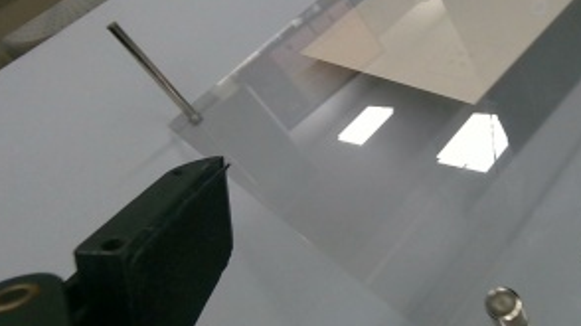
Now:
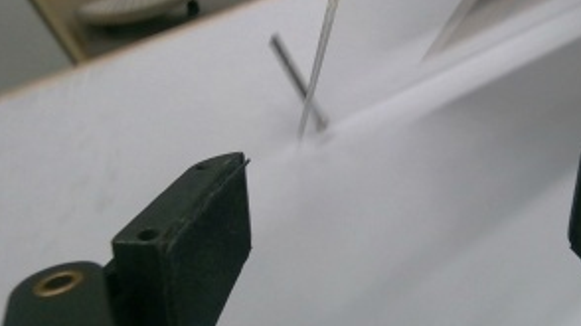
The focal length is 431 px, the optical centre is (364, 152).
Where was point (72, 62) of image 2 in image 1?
hidden
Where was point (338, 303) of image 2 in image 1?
hidden
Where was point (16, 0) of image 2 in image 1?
out of view
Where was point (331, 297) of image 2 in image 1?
hidden
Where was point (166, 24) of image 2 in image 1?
hidden
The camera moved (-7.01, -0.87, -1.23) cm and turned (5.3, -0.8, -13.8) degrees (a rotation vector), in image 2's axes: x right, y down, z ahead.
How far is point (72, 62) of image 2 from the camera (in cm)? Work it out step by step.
In image 1: hidden, so can't triangulate
Depth ≈ 125.2 cm
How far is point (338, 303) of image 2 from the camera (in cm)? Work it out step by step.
In image 1: hidden, so can't triangulate
Depth ≈ 20.5 cm
